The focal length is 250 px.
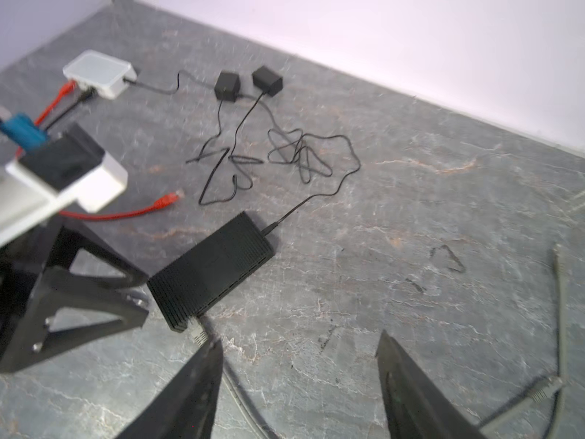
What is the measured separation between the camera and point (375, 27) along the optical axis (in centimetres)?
44.7

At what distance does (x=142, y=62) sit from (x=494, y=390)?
2.505 ft

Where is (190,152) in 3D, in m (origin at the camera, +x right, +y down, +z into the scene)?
(-0.169, -0.105, 0.411)

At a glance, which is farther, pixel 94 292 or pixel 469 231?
pixel 469 231

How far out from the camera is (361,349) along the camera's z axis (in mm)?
292

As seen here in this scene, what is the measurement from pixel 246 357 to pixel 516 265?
38.0 centimetres

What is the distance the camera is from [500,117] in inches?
18.33

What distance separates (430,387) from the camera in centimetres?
6.9

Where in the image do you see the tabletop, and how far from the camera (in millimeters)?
(419, 213), 369 millimeters

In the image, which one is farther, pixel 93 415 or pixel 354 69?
pixel 354 69

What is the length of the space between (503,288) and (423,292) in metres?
0.11

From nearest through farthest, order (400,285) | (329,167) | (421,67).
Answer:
1. (400,285)
2. (329,167)
3. (421,67)

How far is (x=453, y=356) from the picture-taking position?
28.9cm

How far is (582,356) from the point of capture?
0.29m

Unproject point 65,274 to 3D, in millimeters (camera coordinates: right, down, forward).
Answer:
(-156, 35, 176)

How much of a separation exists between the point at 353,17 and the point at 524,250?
18.47 inches

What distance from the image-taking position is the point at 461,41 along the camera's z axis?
0.41m

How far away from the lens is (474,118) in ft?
1.52
